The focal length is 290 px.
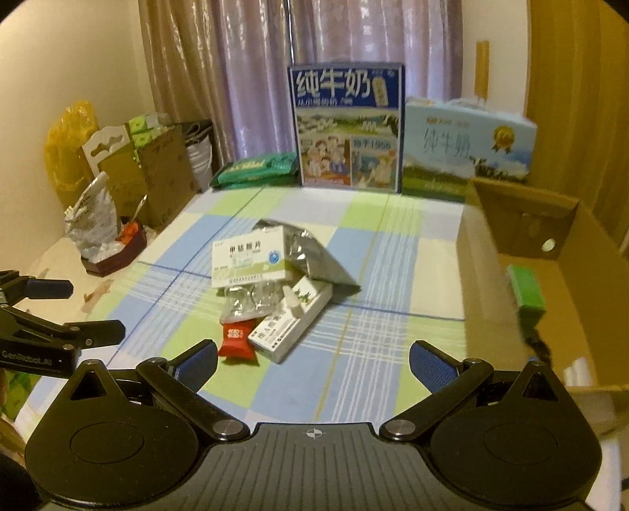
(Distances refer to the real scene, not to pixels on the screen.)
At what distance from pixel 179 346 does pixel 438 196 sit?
55.1 cm

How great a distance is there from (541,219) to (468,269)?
0.587 feet

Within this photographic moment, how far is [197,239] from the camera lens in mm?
528

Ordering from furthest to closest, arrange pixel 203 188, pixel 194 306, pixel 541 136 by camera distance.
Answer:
pixel 203 188 → pixel 541 136 → pixel 194 306

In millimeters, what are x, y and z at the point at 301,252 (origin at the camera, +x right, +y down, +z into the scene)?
(-16, -27, 384)

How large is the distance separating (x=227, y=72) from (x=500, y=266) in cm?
165.2

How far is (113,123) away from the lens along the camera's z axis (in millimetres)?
1333

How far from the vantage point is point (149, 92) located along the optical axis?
1.441 m

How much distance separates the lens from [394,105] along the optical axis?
18.65 inches

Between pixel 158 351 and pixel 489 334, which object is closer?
pixel 489 334

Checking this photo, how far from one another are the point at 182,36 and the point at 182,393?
195.1 cm

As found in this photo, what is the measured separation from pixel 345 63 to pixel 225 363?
0.533 metres

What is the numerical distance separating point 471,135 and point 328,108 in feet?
0.928

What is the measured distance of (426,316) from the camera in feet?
1.173

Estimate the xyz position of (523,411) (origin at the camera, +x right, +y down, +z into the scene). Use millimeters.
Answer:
(51, 34, 52)

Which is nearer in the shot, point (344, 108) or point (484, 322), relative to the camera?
point (484, 322)

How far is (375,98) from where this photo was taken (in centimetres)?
47.5

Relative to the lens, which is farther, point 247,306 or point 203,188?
point 203,188

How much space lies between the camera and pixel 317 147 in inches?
22.74

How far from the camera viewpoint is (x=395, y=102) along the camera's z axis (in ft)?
1.538

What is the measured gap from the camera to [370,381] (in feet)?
0.980

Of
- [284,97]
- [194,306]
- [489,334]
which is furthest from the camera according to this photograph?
[284,97]

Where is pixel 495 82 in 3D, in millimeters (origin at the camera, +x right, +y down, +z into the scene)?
(563, -586, 633)
